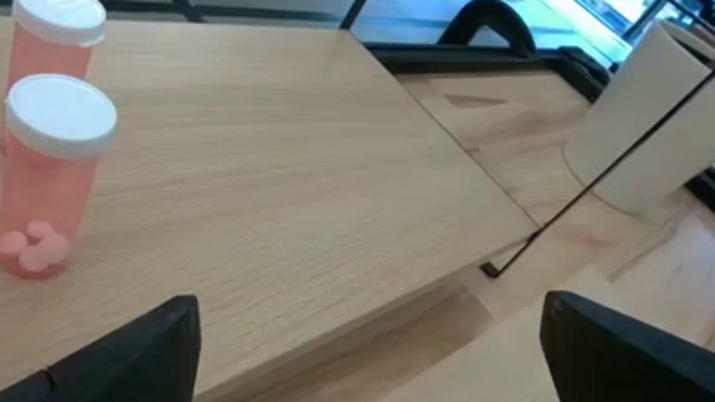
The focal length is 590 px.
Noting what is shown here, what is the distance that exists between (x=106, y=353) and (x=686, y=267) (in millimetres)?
574

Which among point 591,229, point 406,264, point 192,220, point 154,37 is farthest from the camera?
point 591,229

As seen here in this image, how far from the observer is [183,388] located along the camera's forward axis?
94 mm

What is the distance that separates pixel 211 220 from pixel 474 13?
56.9cm

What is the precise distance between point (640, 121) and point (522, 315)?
0.26 m

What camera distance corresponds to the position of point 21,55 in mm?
176

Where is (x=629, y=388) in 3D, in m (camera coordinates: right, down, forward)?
(0.037, 0.026, 0.083)

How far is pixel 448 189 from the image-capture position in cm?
35.1

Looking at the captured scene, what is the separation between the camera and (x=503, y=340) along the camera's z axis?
0.35 meters

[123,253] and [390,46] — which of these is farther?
[390,46]

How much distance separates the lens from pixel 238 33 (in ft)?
1.18

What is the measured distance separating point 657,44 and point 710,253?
0.721 ft

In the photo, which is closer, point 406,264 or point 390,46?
point 406,264

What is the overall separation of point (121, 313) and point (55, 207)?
43mm

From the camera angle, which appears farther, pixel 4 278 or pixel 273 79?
pixel 273 79

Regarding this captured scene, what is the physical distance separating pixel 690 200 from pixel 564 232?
0.966 ft

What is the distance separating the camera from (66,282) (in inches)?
7.17

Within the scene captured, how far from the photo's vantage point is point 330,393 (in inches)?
10.33

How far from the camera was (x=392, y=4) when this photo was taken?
291.3 centimetres

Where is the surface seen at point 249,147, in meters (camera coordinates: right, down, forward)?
(-0.052, -0.026, 0.283)

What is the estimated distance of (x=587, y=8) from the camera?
355.9cm

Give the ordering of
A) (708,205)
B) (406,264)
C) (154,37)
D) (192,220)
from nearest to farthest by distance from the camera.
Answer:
1. (192,220)
2. (406,264)
3. (154,37)
4. (708,205)

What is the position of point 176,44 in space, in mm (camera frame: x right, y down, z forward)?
(-98, -84, 316)
